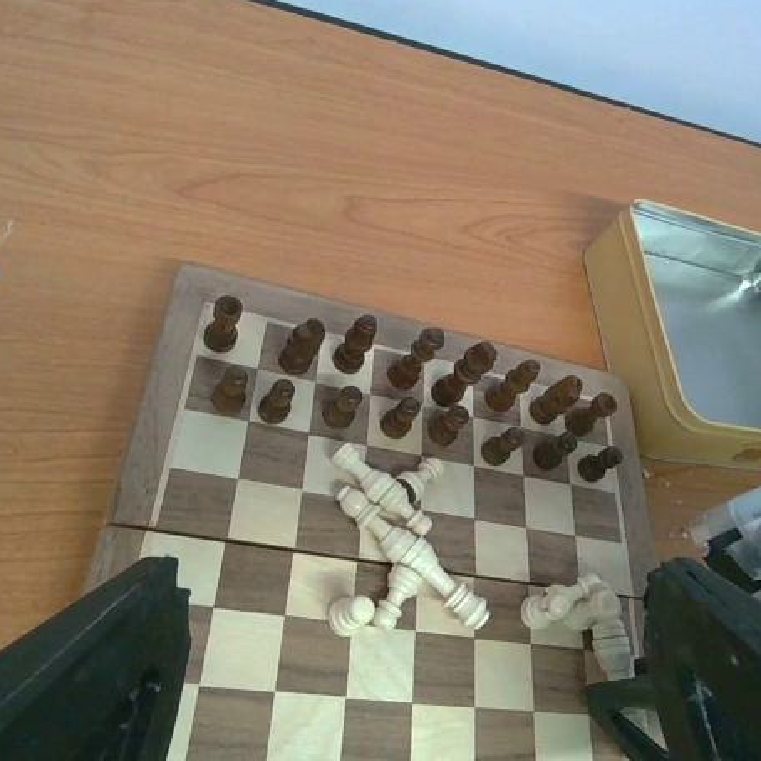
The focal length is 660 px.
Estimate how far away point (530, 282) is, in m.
0.48
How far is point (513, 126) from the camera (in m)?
0.56
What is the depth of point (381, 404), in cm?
35.4
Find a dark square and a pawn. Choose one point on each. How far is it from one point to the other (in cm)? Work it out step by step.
Dark square: pixel (196, 505), depth ≈ 29.2 cm
Pawn: pixel (502, 446), depth ≈ 35.0 cm
Offset in the image plane ≈ 14.5 cm
Depth offset = 35.0 - 29.2 = 5.8 cm
Straight-line distance = sqrt(offset in the image plane^2 + depth offset^2) = sqrt(14.5^2 + 5.8^2) = 15.6 cm
